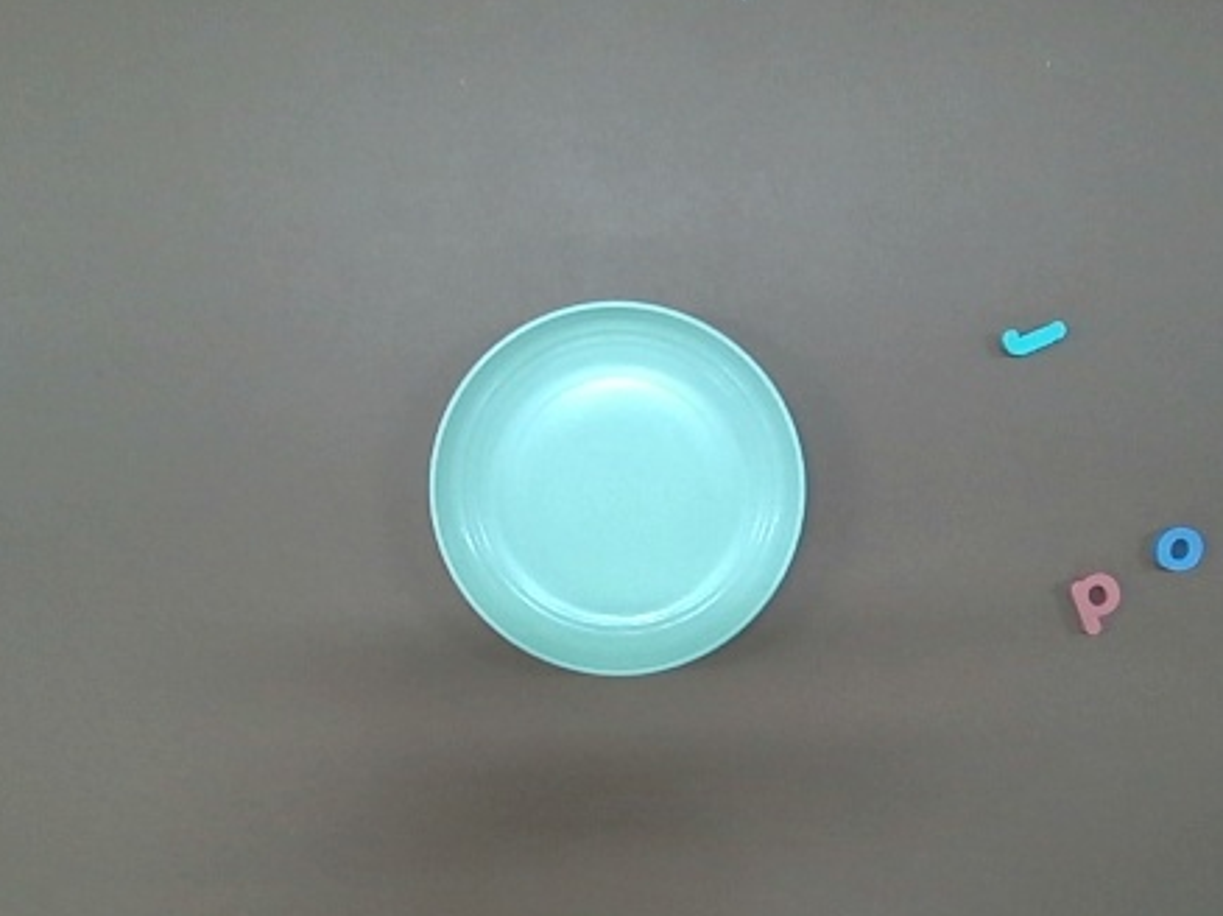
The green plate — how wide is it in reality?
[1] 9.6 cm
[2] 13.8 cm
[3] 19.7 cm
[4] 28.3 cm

[3] 19.7 cm

